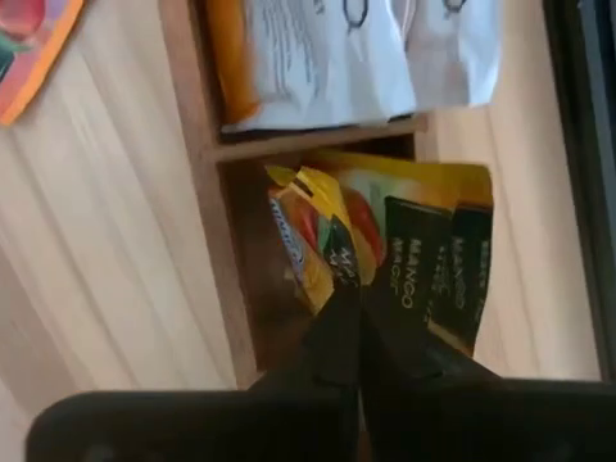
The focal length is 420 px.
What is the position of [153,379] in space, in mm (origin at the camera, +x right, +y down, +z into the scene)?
(-71, 68, 190)

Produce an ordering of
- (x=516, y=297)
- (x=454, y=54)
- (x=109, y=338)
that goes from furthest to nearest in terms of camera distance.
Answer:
(x=516, y=297), (x=109, y=338), (x=454, y=54)

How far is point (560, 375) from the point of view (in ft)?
0.722

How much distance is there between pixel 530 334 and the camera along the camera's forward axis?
0.212 meters

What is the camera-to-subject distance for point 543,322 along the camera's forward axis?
0.695ft

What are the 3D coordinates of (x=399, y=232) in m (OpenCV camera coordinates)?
(0.028, 0.001, 0.126)

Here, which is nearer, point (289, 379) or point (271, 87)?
point (289, 379)

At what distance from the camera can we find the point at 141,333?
0.185 m

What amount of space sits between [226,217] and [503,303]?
0.150 metres

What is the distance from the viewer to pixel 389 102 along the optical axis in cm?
10.8

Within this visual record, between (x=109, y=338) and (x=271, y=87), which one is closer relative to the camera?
(x=271, y=87)

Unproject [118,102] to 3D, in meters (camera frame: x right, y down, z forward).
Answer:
(-0.074, -0.051, 0.164)

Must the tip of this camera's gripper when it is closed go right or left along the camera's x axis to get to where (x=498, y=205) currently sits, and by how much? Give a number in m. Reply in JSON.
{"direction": "right", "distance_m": 0.078}

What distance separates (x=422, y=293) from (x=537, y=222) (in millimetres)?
109

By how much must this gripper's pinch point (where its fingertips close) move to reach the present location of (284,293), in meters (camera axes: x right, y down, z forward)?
(-0.023, 0.009, 0.077)

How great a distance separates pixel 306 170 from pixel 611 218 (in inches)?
5.90

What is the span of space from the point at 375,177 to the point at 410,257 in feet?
0.087

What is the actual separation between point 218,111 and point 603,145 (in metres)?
0.165

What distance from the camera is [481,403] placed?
0.042 m

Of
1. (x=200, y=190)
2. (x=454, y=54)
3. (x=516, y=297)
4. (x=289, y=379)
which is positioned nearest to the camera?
(x=289, y=379)

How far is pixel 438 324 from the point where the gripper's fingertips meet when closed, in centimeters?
3.2

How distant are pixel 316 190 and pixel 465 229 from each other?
0.047 metres

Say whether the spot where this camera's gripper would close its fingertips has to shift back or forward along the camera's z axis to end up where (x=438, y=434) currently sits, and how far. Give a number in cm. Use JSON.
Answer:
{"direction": "back", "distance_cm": 5.7}

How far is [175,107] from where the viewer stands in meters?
0.167

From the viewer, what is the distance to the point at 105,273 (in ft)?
0.582

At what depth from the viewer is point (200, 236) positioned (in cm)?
17.9

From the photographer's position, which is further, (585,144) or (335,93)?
(585,144)
